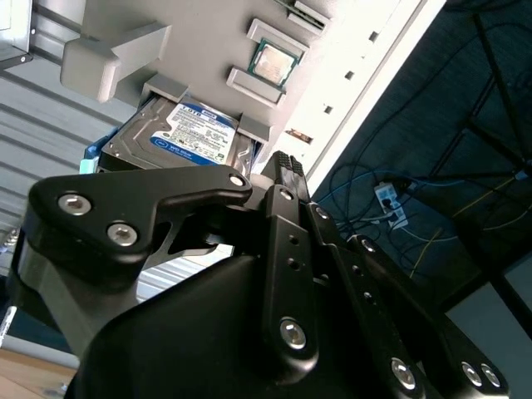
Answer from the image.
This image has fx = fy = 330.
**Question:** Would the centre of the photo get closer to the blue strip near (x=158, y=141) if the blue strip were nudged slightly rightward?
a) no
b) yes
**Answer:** b

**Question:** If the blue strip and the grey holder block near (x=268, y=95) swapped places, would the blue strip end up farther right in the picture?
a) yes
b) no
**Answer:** a

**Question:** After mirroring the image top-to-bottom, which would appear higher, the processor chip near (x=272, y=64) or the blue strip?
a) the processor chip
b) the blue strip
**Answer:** b

